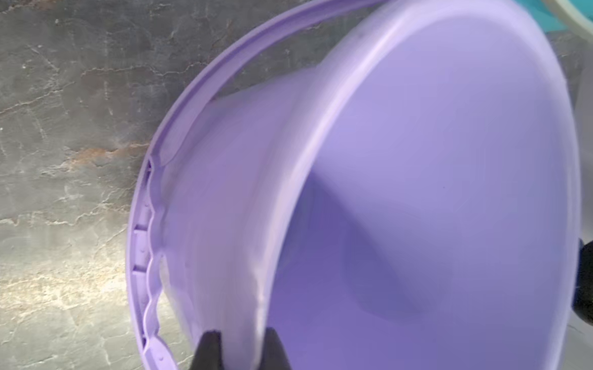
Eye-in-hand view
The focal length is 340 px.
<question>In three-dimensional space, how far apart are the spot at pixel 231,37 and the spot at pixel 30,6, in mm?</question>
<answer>It's about 139 mm.</answer>
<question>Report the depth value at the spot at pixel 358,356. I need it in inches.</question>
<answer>Its depth is about 8.0 in.</answer>
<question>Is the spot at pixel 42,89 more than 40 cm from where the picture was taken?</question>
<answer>No</answer>
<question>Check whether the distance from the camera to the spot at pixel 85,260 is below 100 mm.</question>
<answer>No</answer>
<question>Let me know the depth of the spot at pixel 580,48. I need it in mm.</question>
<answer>About 565 mm.</answer>
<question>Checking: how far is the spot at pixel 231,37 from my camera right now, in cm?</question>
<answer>Close to 25.8 cm.</answer>
